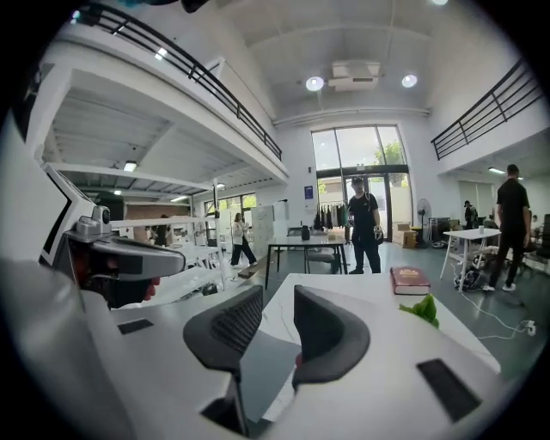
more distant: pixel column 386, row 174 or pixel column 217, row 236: pixel column 386, row 174
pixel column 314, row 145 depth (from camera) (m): 4.6
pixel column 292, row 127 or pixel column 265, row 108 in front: pixel column 265, row 108
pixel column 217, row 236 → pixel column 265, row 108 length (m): 4.7
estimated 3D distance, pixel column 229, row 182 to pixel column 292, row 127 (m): 3.4
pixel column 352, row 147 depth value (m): 4.1
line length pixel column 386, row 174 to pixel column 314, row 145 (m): 2.9
